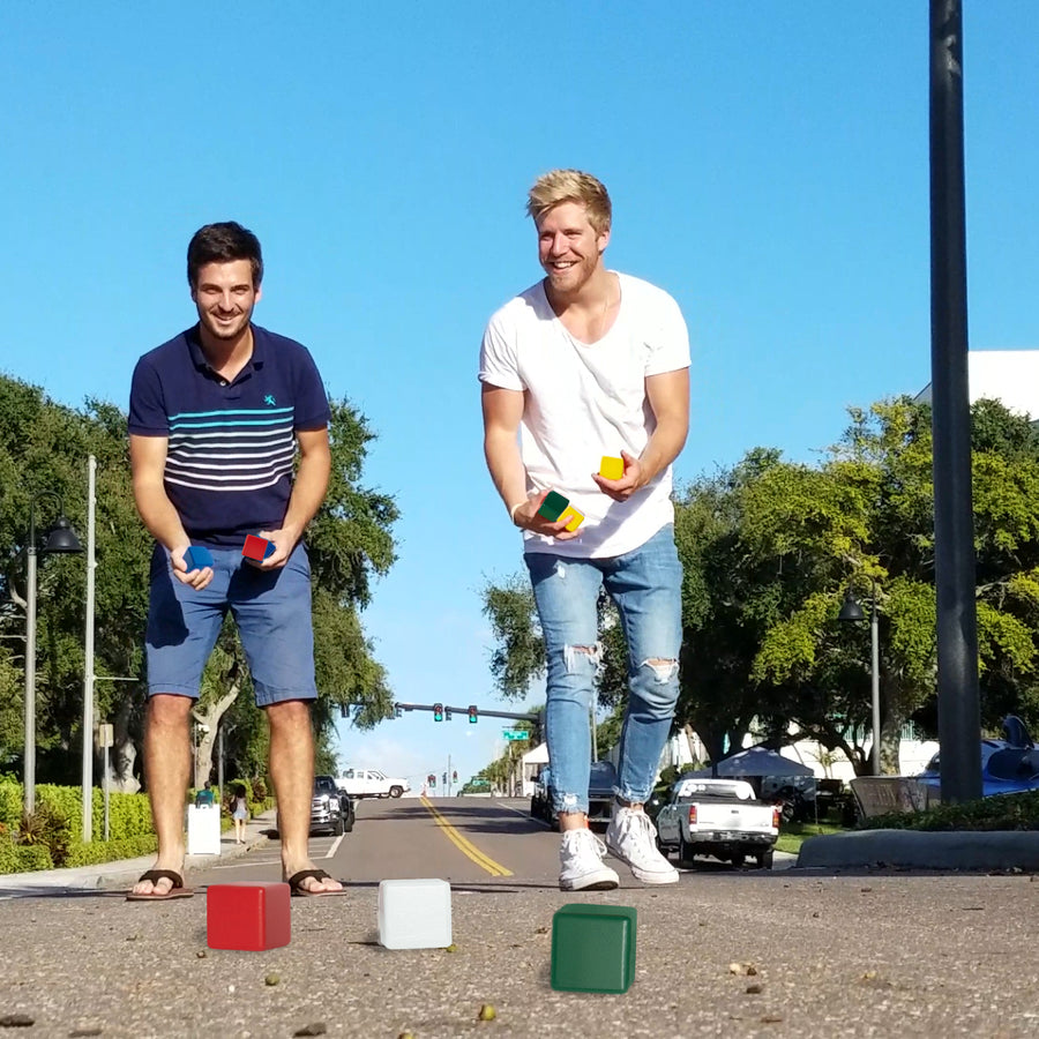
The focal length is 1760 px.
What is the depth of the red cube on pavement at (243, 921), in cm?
423.8
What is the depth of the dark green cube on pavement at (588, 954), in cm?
346.5
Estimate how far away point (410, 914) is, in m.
4.227
